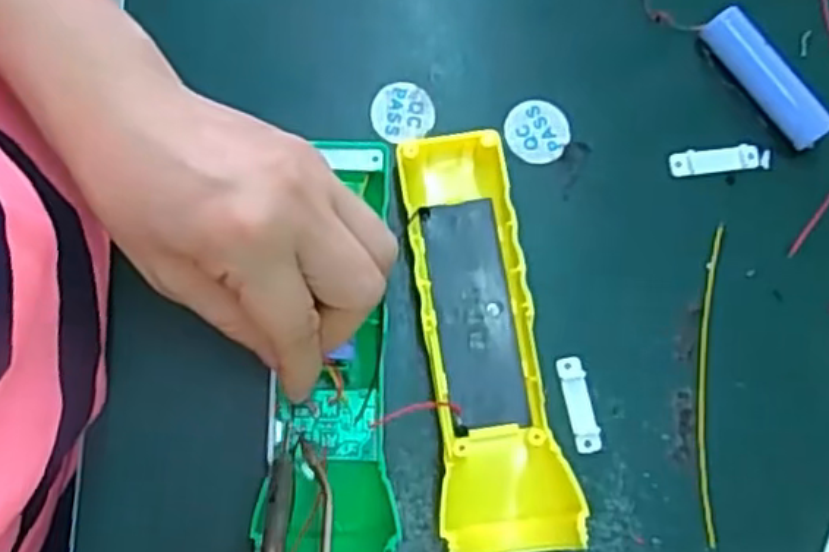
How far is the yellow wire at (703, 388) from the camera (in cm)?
36.5
